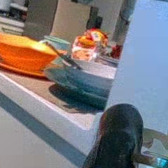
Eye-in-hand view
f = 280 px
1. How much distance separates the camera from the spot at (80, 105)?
0.524 m
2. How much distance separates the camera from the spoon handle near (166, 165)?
0.065 m
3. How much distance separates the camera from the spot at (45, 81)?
0.632 m
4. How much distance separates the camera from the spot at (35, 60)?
0.631 m
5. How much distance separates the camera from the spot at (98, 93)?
0.480 m
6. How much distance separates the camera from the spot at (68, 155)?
0.471 m
